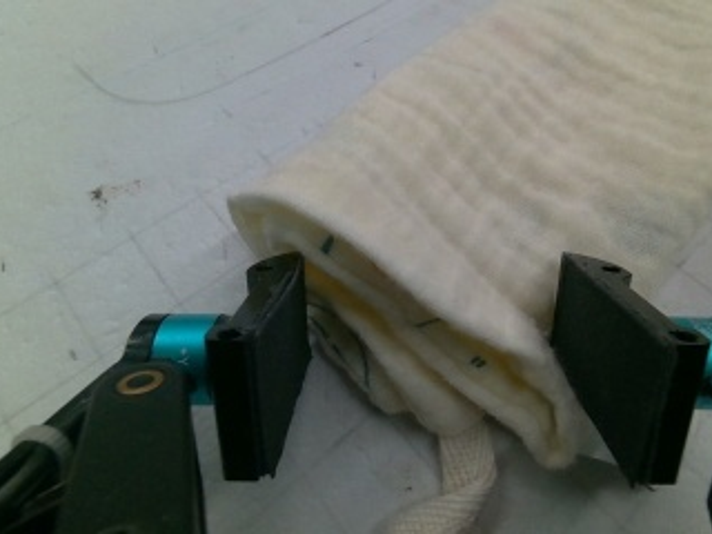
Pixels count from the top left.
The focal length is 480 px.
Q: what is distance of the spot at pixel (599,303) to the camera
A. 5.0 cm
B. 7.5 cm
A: B
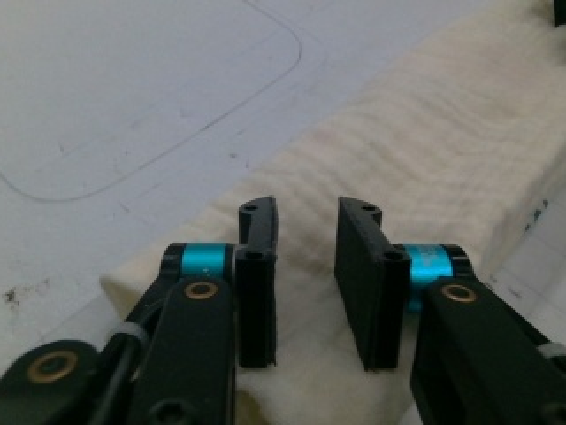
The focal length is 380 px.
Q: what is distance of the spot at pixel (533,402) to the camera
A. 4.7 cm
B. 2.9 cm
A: A
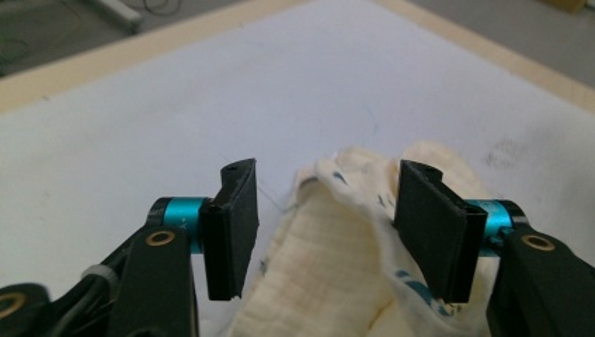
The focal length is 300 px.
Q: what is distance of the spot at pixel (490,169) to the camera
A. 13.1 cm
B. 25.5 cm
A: B
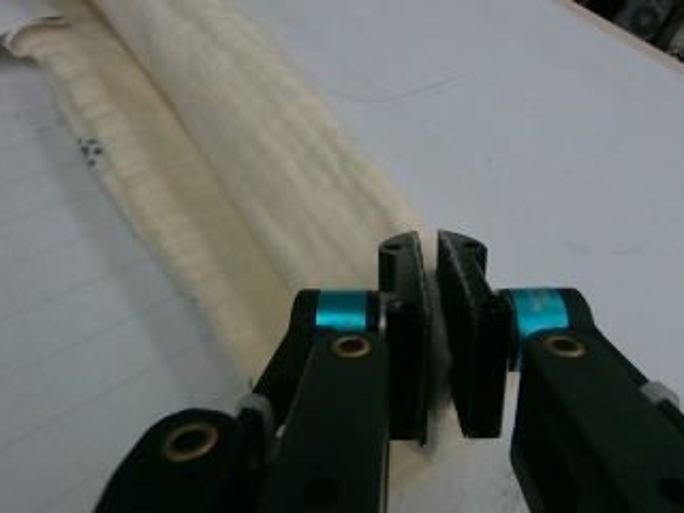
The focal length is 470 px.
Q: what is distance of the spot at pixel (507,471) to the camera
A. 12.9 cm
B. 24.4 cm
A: A
